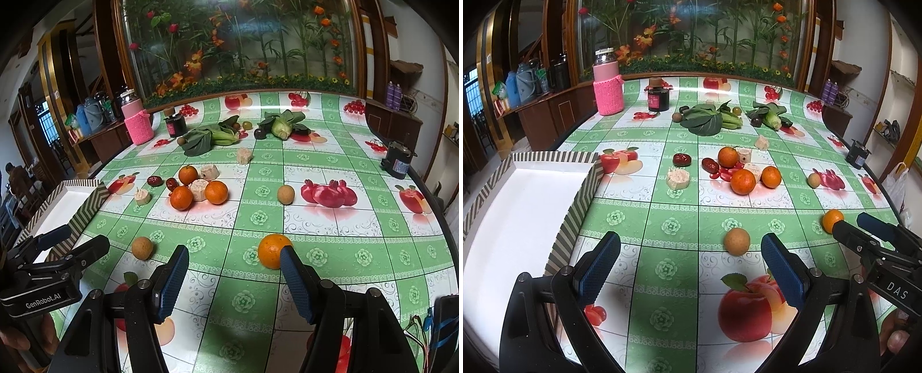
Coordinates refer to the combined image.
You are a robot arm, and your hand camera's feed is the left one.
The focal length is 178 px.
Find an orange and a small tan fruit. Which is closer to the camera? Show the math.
Orange: pixel (272, 251), depth: about 15.3 cm
Small tan fruit: pixel (286, 195), depth: about 21.2 cm
Comparison: 15.3 < 21.2
Closer to the camera: orange
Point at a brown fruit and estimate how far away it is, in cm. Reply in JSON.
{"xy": [142, 248], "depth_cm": 17.8}
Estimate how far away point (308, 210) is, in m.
0.210
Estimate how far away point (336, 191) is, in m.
0.226
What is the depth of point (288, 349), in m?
0.102
